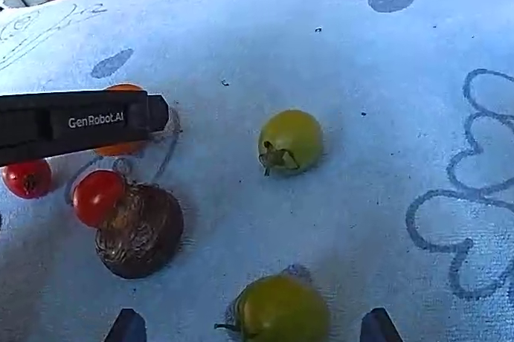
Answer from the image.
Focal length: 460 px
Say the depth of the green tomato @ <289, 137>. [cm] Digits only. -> 19.1
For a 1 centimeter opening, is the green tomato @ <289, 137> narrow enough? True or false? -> false
